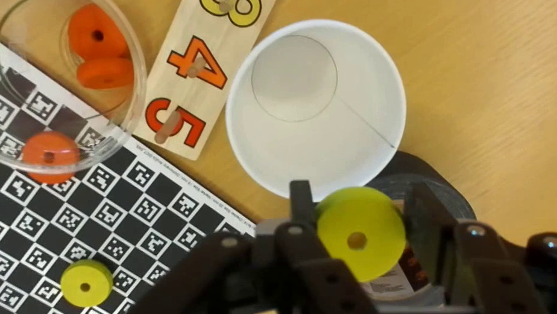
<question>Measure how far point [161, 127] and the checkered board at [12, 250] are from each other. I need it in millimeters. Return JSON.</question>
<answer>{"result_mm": 147}</answer>
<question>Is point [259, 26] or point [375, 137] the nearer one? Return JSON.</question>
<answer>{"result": "point [375, 137]"}</answer>
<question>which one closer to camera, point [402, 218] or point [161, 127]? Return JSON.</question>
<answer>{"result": "point [402, 218]"}</answer>
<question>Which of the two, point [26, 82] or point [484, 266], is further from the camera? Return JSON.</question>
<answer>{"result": "point [26, 82]"}</answer>
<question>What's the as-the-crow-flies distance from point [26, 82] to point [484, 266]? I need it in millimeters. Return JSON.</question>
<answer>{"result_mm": 299}</answer>
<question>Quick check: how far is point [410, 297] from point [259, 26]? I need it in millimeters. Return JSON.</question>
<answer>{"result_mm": 221}</answer>
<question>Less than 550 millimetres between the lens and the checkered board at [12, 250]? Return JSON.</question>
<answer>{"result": true}</answer>
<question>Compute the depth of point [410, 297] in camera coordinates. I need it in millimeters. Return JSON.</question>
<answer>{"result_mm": 326}</answer>
